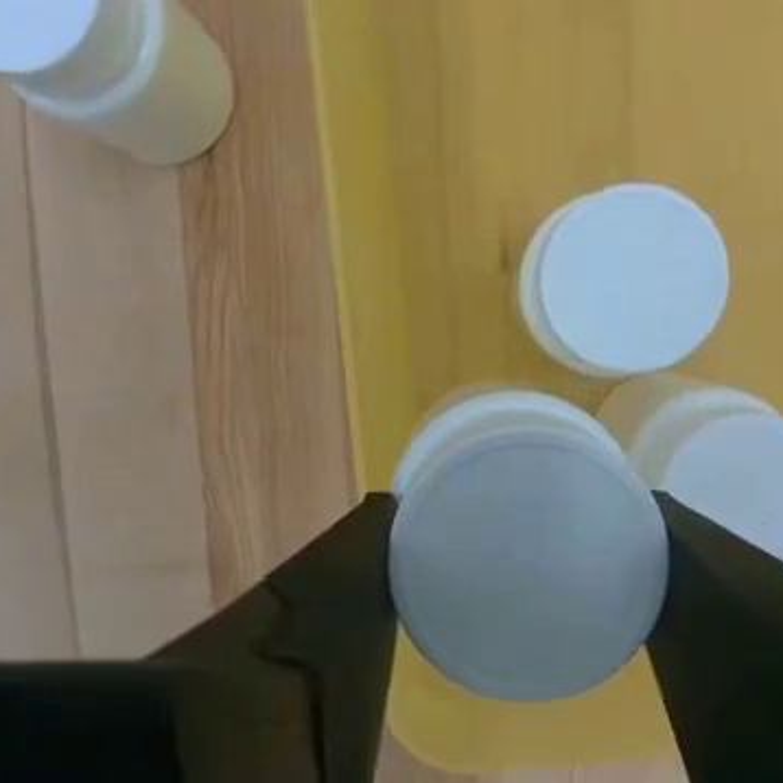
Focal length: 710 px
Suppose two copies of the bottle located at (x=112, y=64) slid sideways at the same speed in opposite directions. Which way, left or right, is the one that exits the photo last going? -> Right.
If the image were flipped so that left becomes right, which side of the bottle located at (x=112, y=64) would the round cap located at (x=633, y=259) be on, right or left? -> Left.
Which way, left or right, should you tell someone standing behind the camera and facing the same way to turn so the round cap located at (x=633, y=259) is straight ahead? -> Right.
